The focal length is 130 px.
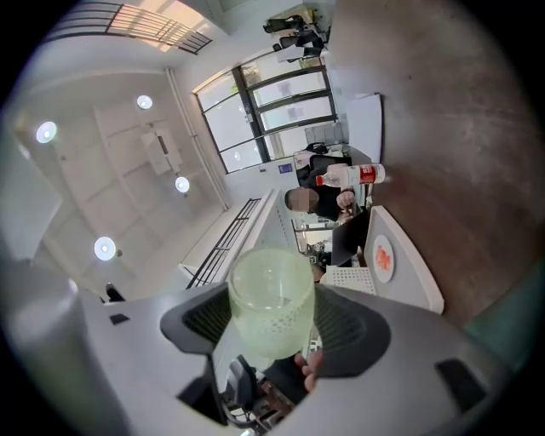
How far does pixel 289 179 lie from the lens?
13.345 ft

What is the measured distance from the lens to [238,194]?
496.6cm

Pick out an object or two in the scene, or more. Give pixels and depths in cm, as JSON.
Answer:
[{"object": "cup", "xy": [271, 305], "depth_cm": 8.5}]

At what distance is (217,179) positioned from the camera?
4594mm

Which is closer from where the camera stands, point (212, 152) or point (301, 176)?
point (301, 176)

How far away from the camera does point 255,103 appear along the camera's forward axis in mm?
3069

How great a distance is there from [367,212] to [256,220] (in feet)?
9.667

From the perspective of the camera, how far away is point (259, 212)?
11.481ft

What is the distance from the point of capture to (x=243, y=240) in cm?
273.1

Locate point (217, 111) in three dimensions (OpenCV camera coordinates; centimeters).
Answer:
(-189.4, -369.5, 334.6)

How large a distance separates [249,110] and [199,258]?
464.8 centimetres

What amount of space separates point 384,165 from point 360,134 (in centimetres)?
19.7

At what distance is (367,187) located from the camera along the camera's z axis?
1.535 ft

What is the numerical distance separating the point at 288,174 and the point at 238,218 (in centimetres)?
213.4

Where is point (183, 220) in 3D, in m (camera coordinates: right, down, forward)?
(-3.234, 0.001, 4.057)

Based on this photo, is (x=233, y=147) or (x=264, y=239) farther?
(x=233, y=147)

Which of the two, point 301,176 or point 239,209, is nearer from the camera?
point 301,176

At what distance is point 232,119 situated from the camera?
11.393 ft
